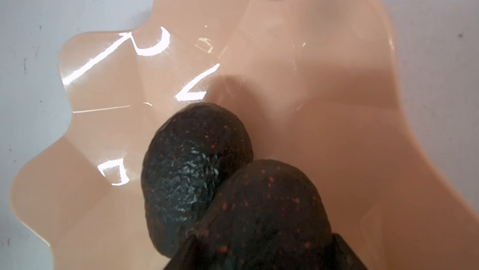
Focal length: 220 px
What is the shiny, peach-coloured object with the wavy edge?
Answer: A scalloped bowl
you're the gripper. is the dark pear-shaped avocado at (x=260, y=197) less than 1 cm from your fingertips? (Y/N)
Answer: N
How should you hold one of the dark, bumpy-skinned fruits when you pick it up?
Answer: Grip it gently but securely around its sides, so it neither bruises nor slips.
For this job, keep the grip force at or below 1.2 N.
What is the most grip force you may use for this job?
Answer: 1.2 N
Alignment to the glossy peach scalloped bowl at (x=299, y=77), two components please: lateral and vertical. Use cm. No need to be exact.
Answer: The move is 2 cm right and 5 cm up.
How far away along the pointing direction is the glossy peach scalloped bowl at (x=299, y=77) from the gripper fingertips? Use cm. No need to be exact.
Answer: 6 cm or so.
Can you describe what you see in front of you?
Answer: Two dark, bumpy-skinned fruits that look like avocados are close together in a glossy peach bowl with a wavy rim. The bowl is on a pale surface, and one of the fruits is right by the gripper at the bottom of the view.
